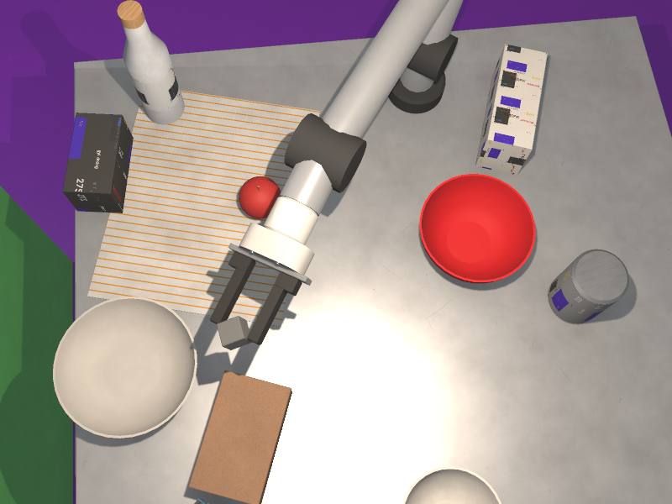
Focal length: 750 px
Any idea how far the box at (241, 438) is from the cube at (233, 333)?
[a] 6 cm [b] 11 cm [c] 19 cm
[c] 19 cm

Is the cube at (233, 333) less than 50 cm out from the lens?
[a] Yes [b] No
[b] No

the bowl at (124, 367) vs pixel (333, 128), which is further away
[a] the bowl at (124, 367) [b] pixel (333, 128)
[a] the bowl at (124, 367)

